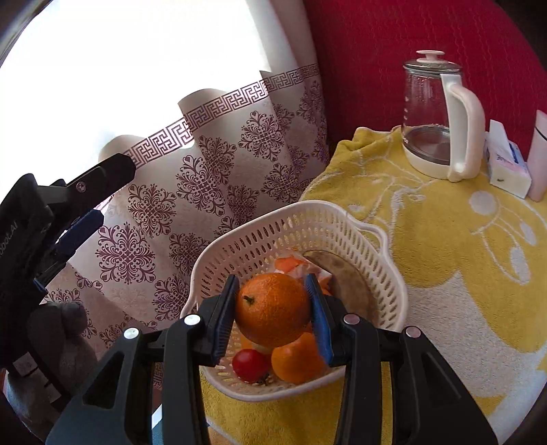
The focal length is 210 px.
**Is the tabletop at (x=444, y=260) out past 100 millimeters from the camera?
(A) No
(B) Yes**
(B) Yes

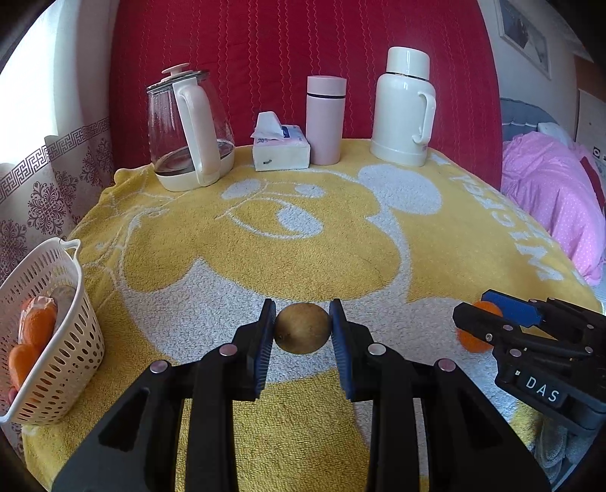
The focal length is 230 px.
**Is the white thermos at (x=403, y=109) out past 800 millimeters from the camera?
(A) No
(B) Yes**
(A) No

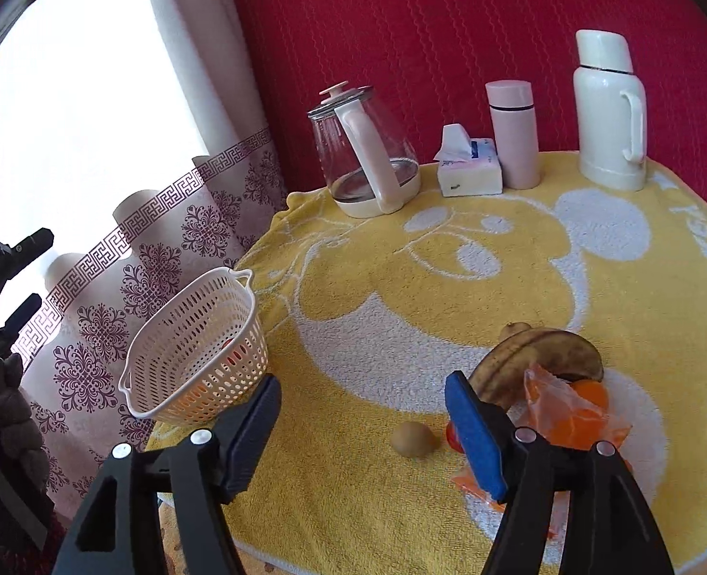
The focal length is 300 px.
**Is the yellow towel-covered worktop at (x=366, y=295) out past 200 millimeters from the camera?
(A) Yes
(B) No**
(A) Yes

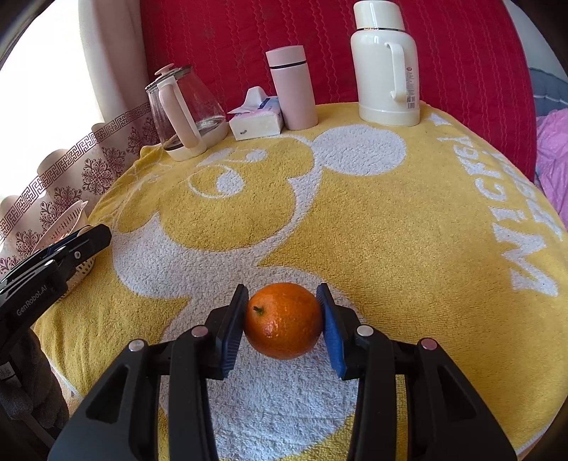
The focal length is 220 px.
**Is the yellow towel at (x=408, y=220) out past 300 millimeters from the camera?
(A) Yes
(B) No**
(B) No

